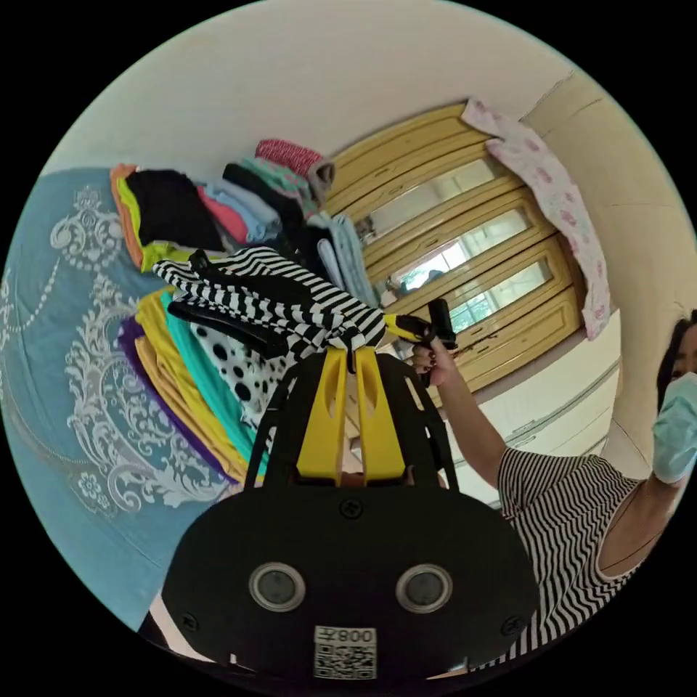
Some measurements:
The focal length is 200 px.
Q: the depth at the spot at pixel (406,450)?
A) 12.9 centimetres
B) 6.7 centimetres
A: B
Q: Say how far the spot at pixel (397,447) is from the spot at pixel (419,230).
A) 217.6 centimetres
B) 119.2 centimetres
A: B
Q: Tell me the distance from the camera to the spot at pixel (426,247).
A) 99.5 centimetres
B) 58.3 centimetres
C) 20.1 centimetres
D) 34.2 centimetres
A: A
Q: Which sits further from the lens, the spot at pixel (234,194) or the spot at pixel (419,230)?
A) the spot at pixel (234,194)
B) the spot at pixel (419,230)
A: B
Q: Of the spot at pixel (335,271) and the spot at pixel (397,447), which one is farther from the camera?
A) the spot at pixel (335,271)
B) the spot at pixel (397,447)
A: A
Q: Let me know the depth of the spot at pixel (448,297).
A) 108.4 centimetres
B) 53.3 centimetres
A: A
Q: Give an estimate of the distance between the spot at pixel (448,297) and the spot at pixel (335,271).
A) 81.6 centimetres
B) 52.0 centimetres
A: A
Q: how far away is the spot at pixel (234,194) from the spot at pixel (426,247)
A) 21.3 centimetres
B) 96.0 centimetres
C) 35.2 centimetres
D) 58.1 centimetres
A: B
